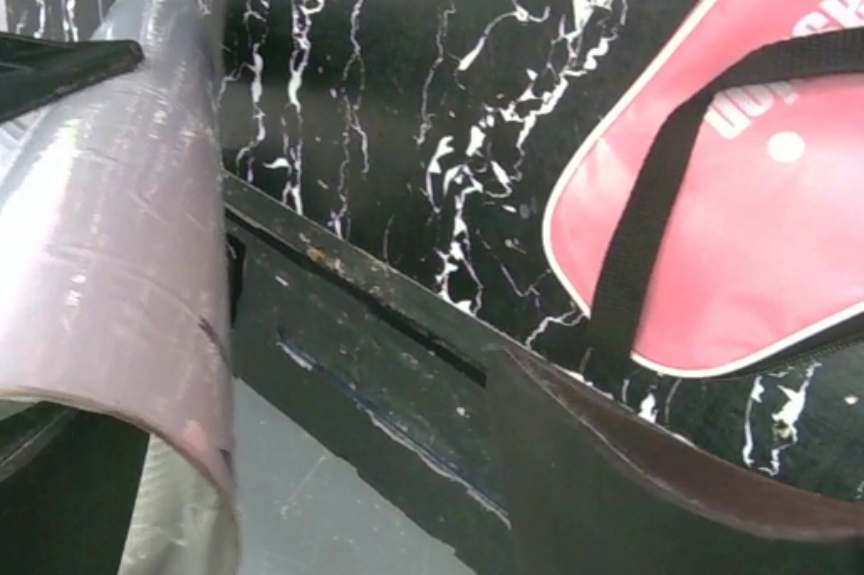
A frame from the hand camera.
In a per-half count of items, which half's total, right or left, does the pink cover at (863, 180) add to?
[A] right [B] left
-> A
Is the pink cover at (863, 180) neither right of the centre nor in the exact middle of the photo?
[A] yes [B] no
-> B
